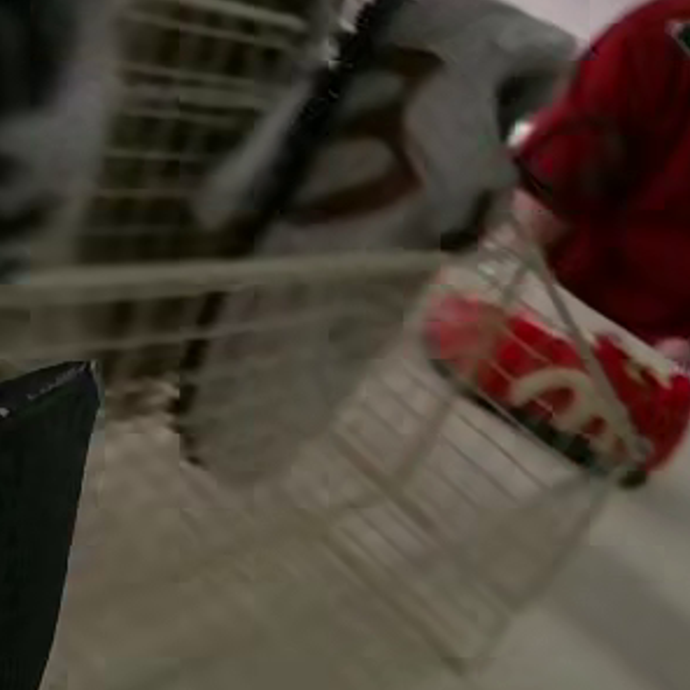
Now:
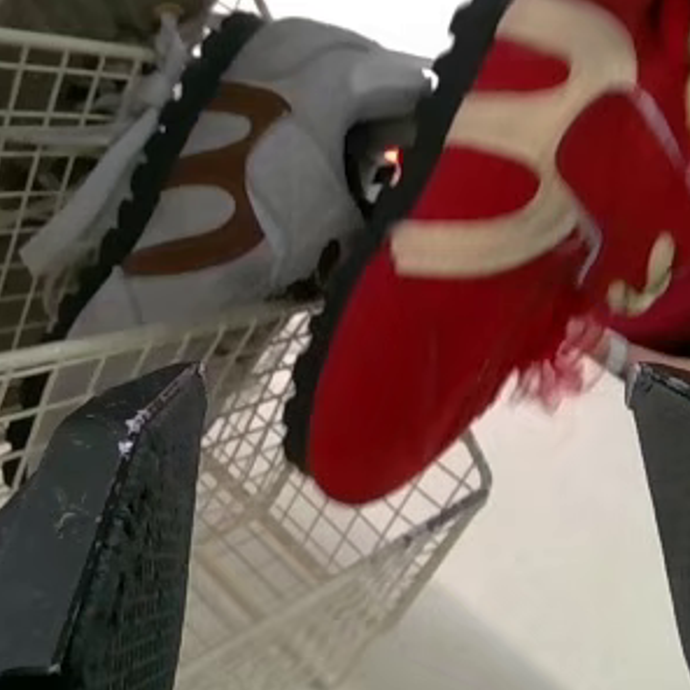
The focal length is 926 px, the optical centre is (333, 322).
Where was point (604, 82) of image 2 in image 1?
moved
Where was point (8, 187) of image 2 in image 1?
[172, 148]
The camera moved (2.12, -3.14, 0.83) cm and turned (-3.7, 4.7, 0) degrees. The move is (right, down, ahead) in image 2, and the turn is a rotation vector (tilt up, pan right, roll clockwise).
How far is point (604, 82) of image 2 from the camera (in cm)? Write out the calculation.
Same point in image 1: it moved, so can't triangulate
Estimated depth ≈ 19.2 cm
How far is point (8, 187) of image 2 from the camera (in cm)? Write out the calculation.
Same point in image 1: (172, 148)
Lens distortion: small
With the camera's turn undone = (172, 148) rotated by (3.7, -4.7, 0) degrees = (89, 81)
Parallax in y = 81 − 187 = -106 px
Pixels from centre = 81 − 322 = -241 px
Depth = (focal length × move down − pixels from centre × move ahead) / parallax = (926 × (-3.14) − (-241) × 0.83) / (-106) = (-2907.64 − (-200.03)) / (-106) = -2707.61 / (-106) = 25.5 cm
